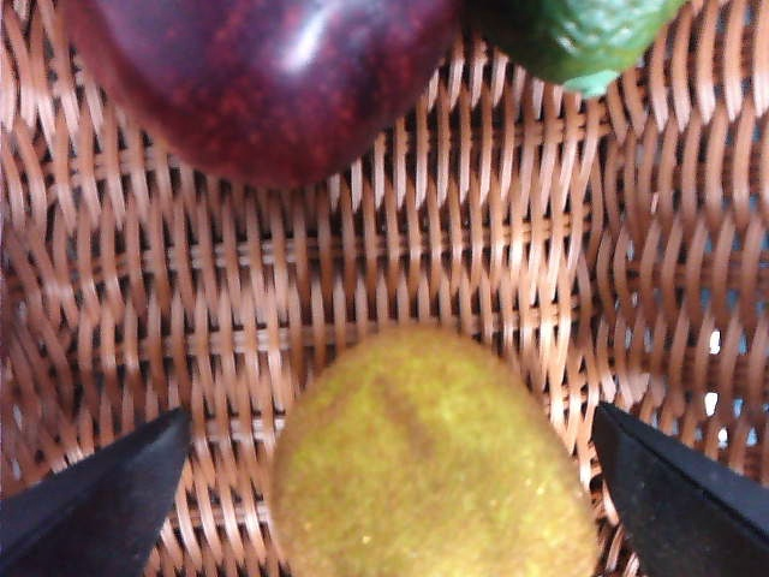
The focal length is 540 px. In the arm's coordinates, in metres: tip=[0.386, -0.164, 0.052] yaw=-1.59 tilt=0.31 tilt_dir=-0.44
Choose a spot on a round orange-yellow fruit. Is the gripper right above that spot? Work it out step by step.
Round orange-yellow fruit: pixel (433, 463)
Where the gripper would land: (397, 420)
Gap right in the image ≈ 0.002 m
Gap up in the image ≈ 0.003 m
Image right, in the arm's axes = (cos(yaw), sin(yaw)) = (cos(-1.59), sin(-1.59)) = (-0.019, -1.000)
Image up, in the arm's axes = (-sin(yaw), cos(yaw)) = (1.000, -0.019)
Move = gap right × image right + gap up × image up = 0.002 × (-0.019, -1.000) + 0.003 × (1.000, -0.019) = (0.003, -0.002) m
New position = tip + move = (0.386, -0.164) + (0.003, -0.002) = (0.389, -0.166) m
Length of the move = √(0.003² + (-0.002)²) = 0.004 m
Lined up (within 0.02 m)? 0.004 < 0.02, so yes
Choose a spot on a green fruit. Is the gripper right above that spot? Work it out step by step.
Green fruit: pixel (576, 35)
Where the gripper would land: (397, 420)
Gap right in the image ≈ 0.028 m
Gap up in the image ≈ 0.075 m
Image right, in the arm's axes = (cos(yaw), sin(yaw)) = (cos(-1.59), sin(-1.59)) = (-0.019, -1.000)
Image up, in the arm's axes = (-sin(yaw), cos(yaw)) = (1.000, -0.019)
Move = gap right × image right + gap up × image up = 0.028 × (-0.019, -1.000) + 0.075 × (1.000, -0.019) = (0.074, -0.029) m
New position = tip + move = (0.386, -0.164) + (0.074, -0.029) = (0.460, -0.193) m
Length of the move = √(0.074² + (-0.029)²) = 0.079 m
Lined up (within 0.02 m)? 0.079 ≥ 0.02, so no
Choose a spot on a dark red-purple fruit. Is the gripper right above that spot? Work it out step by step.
Dark red-purple fruit: pixel (258, 79)
Where the gripper would land: (397, 420)
Gap right in the image ≈ -0.024 m
Gap up in the image ≈ 0.062 m
Image right, in the arm's axes = (cos(yaw), sin(yaw)) = (cos(-1.59), sin(-1.59)) = (-0.019, -1.000)
Image up, in the arm's axes = (-sin(yaw), cos(yaw)) = (1.000, -0.019)
Move = gap right × image right + gap up × image up = -0.024 × (-0.019, -1.000) + 0.062 × (1.000, -0.019) = (0.062, 0.023) m
New position = tip + move = (0.386, -0.164) + (0.062, 0.023) = (0.448, -0.141) m
Length of the move = √(0.062² + 0.023²) = 0.066 m
Lined up (within 0.02 m)? 0.066 ≥ 0.02, so no
